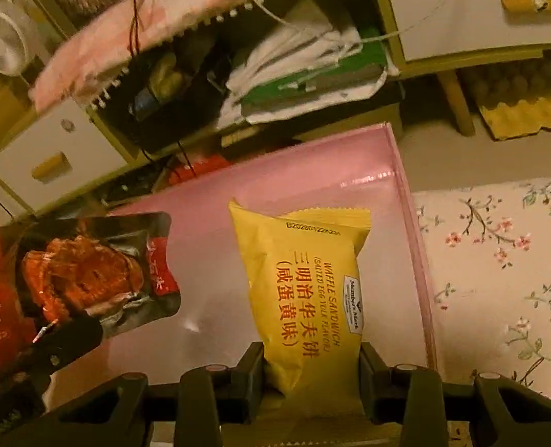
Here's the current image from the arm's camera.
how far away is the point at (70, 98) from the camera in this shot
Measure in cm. 61.7 cm
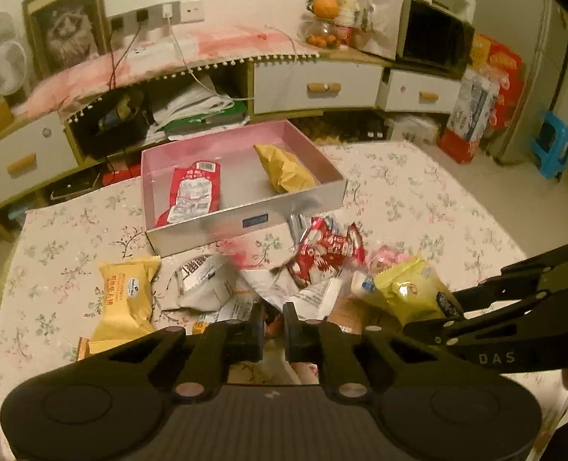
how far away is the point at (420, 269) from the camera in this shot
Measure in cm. 19.5 cm
